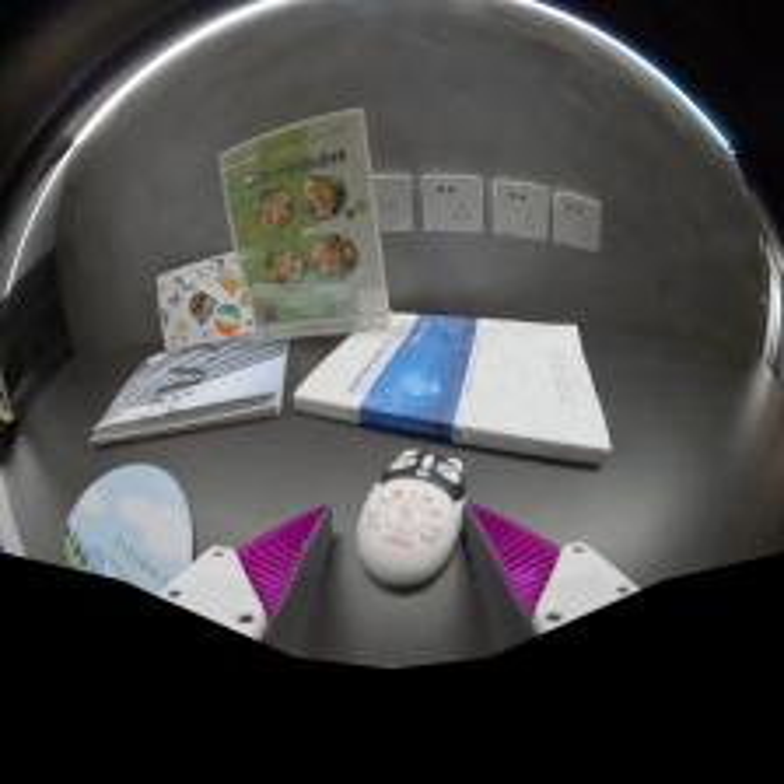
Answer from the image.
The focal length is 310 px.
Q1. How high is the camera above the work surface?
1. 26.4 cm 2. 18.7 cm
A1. 2.

